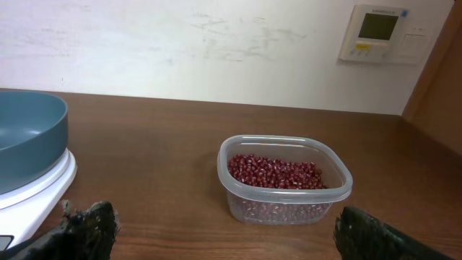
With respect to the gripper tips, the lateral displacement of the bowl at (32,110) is 11.2 inches left.
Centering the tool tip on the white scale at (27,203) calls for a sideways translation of 9.0 inches left.
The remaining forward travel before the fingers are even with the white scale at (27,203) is 5.2 inches.
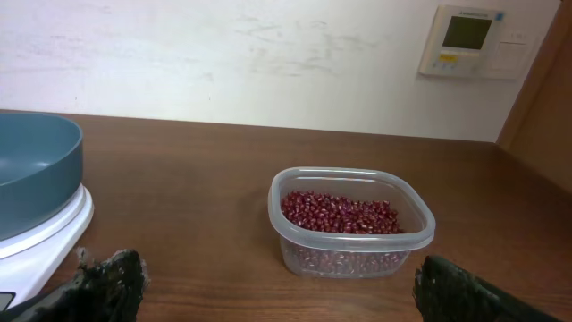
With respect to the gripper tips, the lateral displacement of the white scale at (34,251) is 9.0 inches left.
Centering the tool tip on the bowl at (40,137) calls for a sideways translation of 11.2 inches left.
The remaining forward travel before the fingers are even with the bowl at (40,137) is 9.5 inches.
